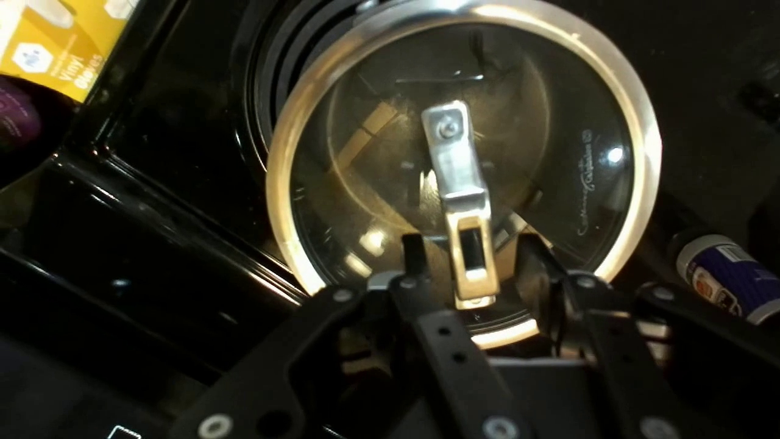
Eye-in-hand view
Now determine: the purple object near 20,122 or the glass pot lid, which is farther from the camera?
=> purple object
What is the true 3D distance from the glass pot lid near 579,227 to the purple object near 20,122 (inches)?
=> 14.7
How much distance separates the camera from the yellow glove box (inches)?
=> 12.1
